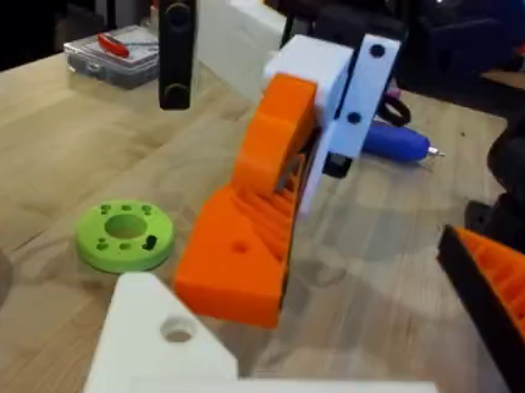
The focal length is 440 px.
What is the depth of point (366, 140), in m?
0.626
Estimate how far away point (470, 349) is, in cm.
37.2
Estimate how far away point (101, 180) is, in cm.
49.3
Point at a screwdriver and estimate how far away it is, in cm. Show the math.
Location: (399, 144)
Endpoints: (400, 162), (409, 130)
Apparent span = sqrt((409 - 400)^2 + (162 - 130)^2) = 33 px
Physical span: about 4.5 cm
Depth = focal length * physical span / apparent span = 440 * 4.5 / 33 = 60.0 cm
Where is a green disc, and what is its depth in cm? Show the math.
Location: (125, 226)
Endpoints: (76, 236), (172, 236)
Apparent span = 172 - 76 = 96 px
Physical span: about 8.3 cm
Depth = focal length * physical span / apparent span = 440 * 8.3 / 96 = 38.0 cm
